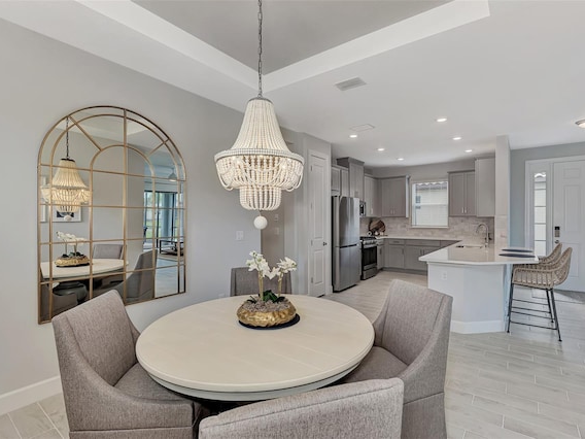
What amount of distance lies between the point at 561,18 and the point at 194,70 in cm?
270

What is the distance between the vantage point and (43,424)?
6.56ft

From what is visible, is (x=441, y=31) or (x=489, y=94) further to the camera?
(x=489, y=94)

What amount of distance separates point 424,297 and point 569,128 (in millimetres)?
4419

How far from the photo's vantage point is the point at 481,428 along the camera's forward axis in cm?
183

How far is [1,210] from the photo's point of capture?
2087 millimetres

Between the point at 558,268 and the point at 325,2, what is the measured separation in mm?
3485

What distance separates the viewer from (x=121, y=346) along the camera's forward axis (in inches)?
64.1

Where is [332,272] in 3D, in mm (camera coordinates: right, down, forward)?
(700, 921, 5308)

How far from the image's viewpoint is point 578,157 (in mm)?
4904

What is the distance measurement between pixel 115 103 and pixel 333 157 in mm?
4393

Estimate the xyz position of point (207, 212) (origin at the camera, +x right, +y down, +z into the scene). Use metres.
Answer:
(-0.89, -0.07, 3.30)

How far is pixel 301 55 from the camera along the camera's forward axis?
9.08ft

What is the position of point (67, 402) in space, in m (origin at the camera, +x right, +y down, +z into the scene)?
(-0.89, 0.73, 1.27)

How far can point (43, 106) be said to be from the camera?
226 cm

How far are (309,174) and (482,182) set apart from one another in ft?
11.3

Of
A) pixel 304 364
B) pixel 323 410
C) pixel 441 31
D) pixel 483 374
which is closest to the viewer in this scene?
pixel 323 410

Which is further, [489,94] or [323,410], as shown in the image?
[489,94]

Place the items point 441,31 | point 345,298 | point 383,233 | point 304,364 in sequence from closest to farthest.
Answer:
1. point 304,364
2. point 441,31
3. point 345,298
4. point 383,233

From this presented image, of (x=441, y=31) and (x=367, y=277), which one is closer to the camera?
(x=441, y=31)

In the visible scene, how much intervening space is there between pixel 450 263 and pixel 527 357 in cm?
105

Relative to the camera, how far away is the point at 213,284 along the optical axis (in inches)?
131

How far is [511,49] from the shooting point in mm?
2228
